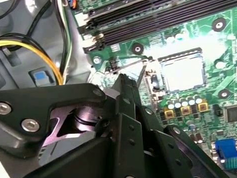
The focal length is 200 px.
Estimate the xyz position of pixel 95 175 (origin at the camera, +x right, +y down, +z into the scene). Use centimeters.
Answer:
(-0.8, 3.0, 6.7)

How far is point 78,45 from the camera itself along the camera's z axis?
0.21m

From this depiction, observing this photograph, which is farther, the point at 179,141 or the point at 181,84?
the point at 181,84

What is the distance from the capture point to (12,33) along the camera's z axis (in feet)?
0.51

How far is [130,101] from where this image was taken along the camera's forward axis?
0.12 meters

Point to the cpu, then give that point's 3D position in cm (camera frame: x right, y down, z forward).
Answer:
[182,73], at (6.4, -1.5, 20.4)

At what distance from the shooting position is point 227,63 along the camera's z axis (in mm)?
201

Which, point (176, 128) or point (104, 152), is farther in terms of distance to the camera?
point (176, 128)

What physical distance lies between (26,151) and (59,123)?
30 millimetres

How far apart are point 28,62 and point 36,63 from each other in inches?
0.42

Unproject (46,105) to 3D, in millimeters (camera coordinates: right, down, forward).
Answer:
(-31, 7, 84)

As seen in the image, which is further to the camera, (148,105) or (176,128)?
(148,105)

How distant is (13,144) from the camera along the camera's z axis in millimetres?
66

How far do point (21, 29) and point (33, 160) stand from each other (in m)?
0.18

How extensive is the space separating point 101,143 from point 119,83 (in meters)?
0.07

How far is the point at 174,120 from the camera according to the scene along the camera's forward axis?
0.792 feet

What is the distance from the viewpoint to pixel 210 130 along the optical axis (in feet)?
0.80

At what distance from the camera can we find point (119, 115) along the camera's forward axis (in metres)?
0.10
